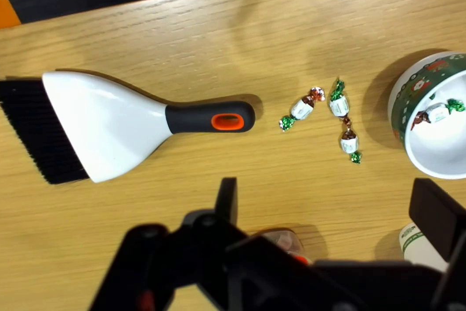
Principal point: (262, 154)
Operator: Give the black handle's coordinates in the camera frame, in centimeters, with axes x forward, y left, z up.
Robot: (36.1, 4.4, 4.2)
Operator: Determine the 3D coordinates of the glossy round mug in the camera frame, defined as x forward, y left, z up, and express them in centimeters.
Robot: (36.9, -22.4, 0.8)
